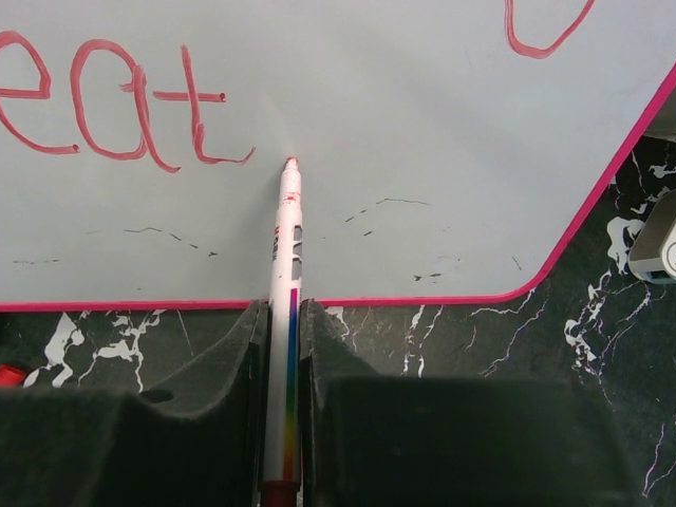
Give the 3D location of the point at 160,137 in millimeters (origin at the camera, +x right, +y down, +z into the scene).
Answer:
(-67, -43, 168)

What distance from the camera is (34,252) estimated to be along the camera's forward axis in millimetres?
197

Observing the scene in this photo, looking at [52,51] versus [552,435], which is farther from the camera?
[52,51]

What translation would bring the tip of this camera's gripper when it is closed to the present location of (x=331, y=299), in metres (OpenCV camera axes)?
(0.013, 0.006, 0.105)

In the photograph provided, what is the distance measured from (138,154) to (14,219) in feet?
0.213

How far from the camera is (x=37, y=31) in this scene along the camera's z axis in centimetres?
13.6

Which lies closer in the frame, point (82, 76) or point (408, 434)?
point (408, 434)

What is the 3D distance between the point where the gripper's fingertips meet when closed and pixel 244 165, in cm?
6.8

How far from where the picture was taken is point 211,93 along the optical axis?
159 millimetres

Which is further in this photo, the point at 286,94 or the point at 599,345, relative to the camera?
the point at 599,345

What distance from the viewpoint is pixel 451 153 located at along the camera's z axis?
0.638ft

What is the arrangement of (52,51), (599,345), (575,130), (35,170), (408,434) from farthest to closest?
(599,345)
(575,130)
(35,170)
(52,51)
(408,434)

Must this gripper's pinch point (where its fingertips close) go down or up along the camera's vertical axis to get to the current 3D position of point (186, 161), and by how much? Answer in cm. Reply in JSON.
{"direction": "up", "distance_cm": 5.6}

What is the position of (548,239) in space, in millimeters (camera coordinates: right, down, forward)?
(108, -7, 243)

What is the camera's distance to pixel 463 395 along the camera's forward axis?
3.3 centimetres

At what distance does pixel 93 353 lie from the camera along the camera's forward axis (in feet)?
0.821

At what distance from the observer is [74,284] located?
0.215 metres

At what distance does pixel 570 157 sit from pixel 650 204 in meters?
0.180

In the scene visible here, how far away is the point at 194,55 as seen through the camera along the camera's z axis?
0.149 meters

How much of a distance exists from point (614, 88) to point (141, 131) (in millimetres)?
182

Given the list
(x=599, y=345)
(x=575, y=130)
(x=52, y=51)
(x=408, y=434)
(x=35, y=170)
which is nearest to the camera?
(x=408, y=434)

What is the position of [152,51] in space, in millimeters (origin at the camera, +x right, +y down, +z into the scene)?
(-61, -66, 146)

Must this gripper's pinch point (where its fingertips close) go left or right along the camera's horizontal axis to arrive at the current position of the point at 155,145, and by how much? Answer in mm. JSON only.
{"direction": "left", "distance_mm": 52}

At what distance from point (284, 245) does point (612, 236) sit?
0.274 m

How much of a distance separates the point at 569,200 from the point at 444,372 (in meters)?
0.129

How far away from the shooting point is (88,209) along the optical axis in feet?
0.608

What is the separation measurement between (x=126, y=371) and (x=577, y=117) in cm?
25.7
